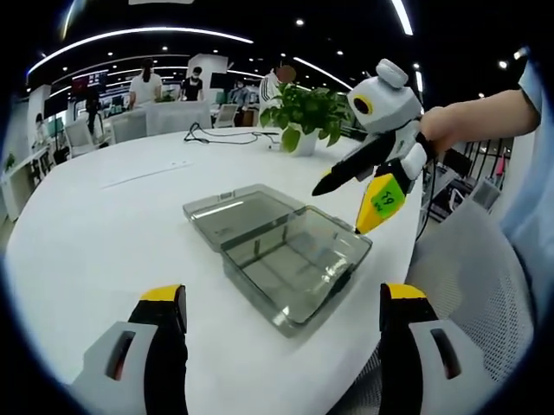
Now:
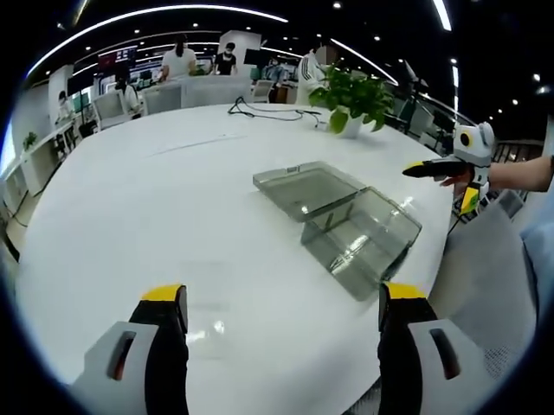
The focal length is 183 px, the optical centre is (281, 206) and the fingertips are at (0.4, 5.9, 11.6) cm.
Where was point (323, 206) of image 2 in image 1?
[245, 233]
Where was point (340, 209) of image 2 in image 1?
[272, 234]
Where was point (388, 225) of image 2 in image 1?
[332, 245]
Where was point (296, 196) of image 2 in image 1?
[225, 224]
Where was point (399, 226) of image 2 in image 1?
[345, 245]
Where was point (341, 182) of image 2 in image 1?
[281, 204]
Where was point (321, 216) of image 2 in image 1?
[245, 244]
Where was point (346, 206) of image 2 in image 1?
[279, 229]
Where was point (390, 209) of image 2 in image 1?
[334, 228]
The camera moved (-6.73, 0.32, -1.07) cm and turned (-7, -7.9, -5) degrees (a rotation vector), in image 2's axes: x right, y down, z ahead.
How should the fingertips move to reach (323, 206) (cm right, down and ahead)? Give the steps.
Same point in image 1: (245, 233)
Lens distortion: small
With the camera's turn undone = (245, 233) rotated by (7, 7.9, 5) degrees = (270, 208)
Disparity in x = 270 - 323 = -53 px
Pixels from centre = 270 - 281 = -11 px
Depth = (focal length * move right - pixels from centre * move ahead) / disparity = (183 * (-6.73) - (-11) * (-1.07)) / (-53) = (-1231.59 - 11.77) / (-53) = -1243.36 / (-53) = 23.5 cm
Right of the camera = (x - centre x) * depth / focal length = (323 - 281) * 23.5 / 183 = 5.4 cm
Down from the camera = (y - centre y) * depth / focal length = (206 - 206) * 23.5 / 183 = 0.0 cm
Offset = (right, down, depth) - fingertips = (5.4, 0.0, 23.5) - (0.4, 5.9, 11.6) = (5.0, -5.9, 11.9) cm
Between the fingers? no
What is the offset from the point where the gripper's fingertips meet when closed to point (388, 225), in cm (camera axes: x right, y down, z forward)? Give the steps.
Same point in image 1: (332, 245)
Lens distortion: too large to triangulate
Depth ≈ 27.2 cm
Right of the camera ≈ 18.1 cm
Down from the camera ≈ 3.2 cm
Offset = (right, down, depth) - fingertips = (18.1, 3.2, 27.2) - (0.4, 5.9, 11.6) = (17.7, -2.7, 15.6) cm
Between the fingers? no
